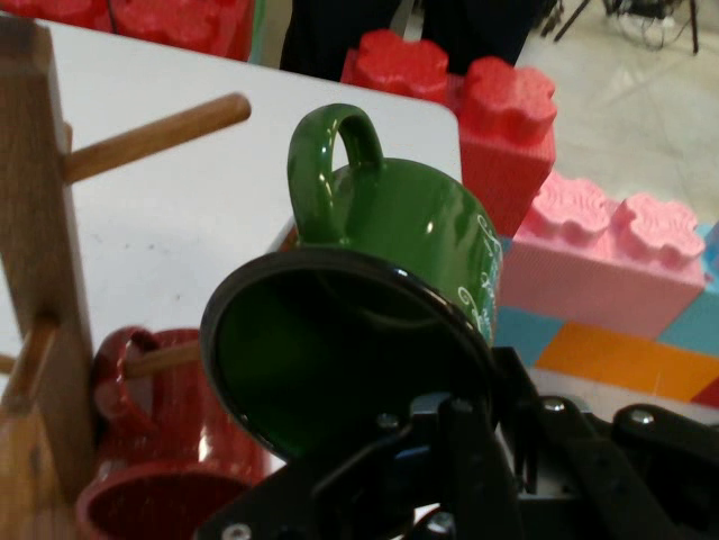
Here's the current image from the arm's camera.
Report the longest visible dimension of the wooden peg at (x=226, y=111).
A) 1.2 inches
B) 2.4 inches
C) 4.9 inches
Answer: B)
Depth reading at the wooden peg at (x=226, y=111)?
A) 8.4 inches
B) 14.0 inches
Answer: A)
